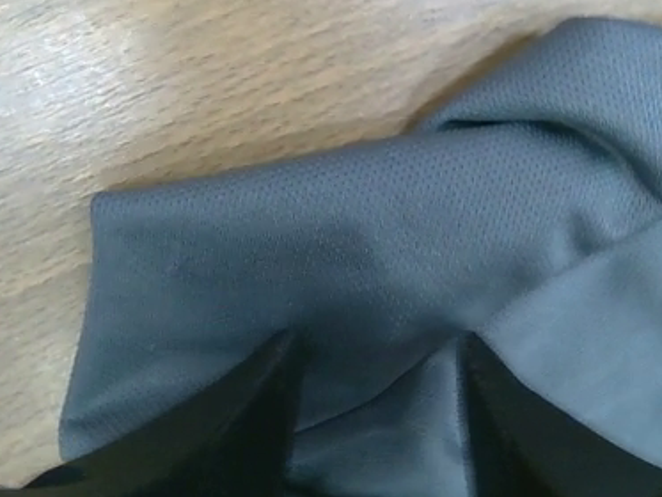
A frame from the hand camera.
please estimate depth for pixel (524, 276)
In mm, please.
148 mm
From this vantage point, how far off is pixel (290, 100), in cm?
14 cm
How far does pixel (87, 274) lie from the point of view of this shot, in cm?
15 cm
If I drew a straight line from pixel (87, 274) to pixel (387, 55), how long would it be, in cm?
8 cm
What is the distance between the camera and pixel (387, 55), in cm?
14 cm
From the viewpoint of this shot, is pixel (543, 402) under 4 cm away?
no
